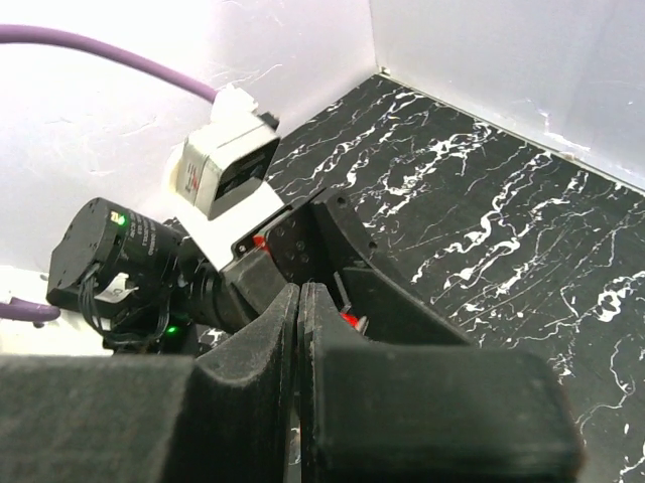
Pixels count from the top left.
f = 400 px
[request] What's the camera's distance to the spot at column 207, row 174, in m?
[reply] 0.180 m or so.
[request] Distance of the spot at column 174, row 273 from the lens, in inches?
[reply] I'd estimate 9.5 in.
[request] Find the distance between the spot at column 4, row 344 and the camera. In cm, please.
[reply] About 23.2 cm.
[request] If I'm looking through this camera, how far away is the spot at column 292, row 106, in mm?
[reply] I'd say 752 mm.
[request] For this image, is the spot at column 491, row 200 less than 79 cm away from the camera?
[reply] yes
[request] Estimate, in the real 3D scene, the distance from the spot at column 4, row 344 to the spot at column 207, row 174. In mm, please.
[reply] approx 171 mm
